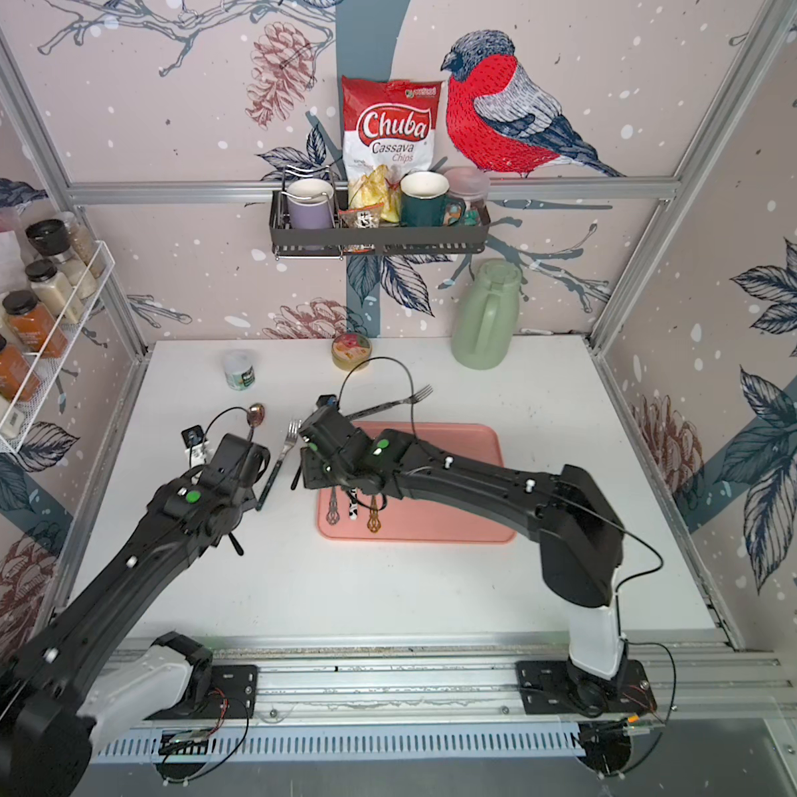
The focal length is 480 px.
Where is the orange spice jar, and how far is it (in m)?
(10, 372), 0.675 m
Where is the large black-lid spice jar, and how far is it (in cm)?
(50, 237), 79.6 cm
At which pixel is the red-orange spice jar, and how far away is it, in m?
(34, 327), 0.722 m
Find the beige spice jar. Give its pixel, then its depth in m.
(49, 288), 0.770 m
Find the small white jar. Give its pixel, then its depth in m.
(240, 366), 1.112 m
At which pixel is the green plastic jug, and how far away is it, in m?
(483, 330), 1.031 m
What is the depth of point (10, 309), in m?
0.709
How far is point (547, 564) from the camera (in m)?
0.497
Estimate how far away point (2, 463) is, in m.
0.794
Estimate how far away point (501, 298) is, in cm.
102.5
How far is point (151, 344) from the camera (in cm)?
124.7
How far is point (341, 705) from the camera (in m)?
0.735
